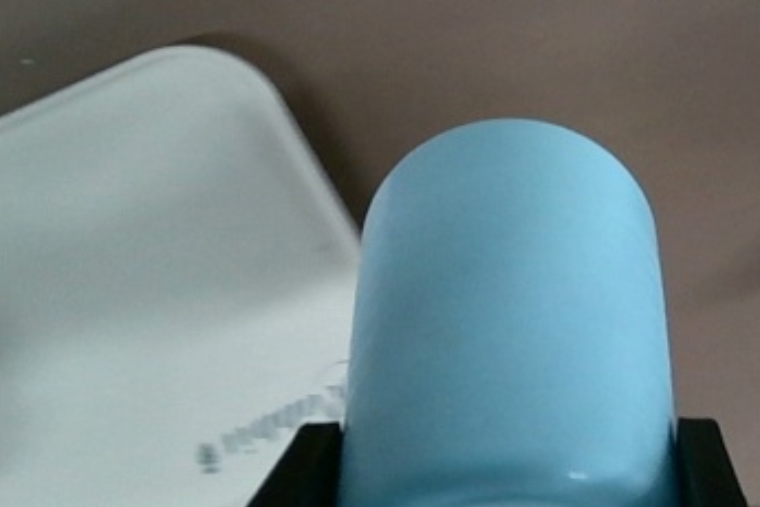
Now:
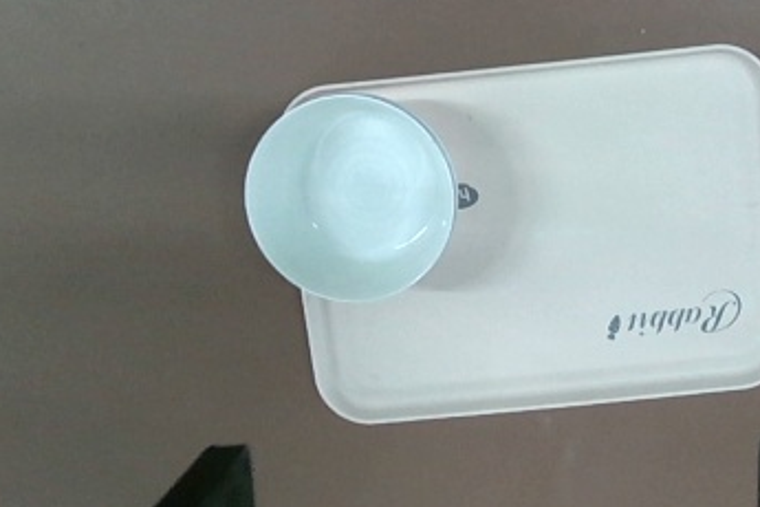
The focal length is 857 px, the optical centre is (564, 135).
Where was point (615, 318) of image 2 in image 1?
[204, 448]
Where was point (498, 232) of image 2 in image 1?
out of view
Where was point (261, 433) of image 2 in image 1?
out of view
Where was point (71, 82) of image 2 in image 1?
out of view
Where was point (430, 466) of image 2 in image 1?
out of view
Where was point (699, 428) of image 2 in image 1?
out of view
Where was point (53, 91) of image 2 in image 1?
out of view
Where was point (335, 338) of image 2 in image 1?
out of view
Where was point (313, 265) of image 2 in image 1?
out of view
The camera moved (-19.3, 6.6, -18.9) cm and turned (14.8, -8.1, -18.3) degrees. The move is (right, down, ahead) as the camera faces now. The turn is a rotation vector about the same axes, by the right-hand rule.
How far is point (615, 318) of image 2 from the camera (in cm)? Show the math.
Same point in image 1: (204, 448)
Lens distortion: small
Without the rotation = (204, 448) rotated by (-14.8, 8.1, 18.3) degrees = (186, 573)
Disparity in x = 186 - 615 = -429 px
Pixels from centre = 186 - 564 = -378 px
Depth = (focal length · move right - pixels from centre · move ahead) / disparity = (857 · (-19.3) - (-378) · (-18.9)) / (-429) = (-16540.1 - 7144.2) / (-429) = -23684.3 / (-429) = 55.2 cm
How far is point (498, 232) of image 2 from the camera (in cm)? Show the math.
Same point in image 1: out of view, so can't triangulate
Depth by eye ≈ 54.0 cm
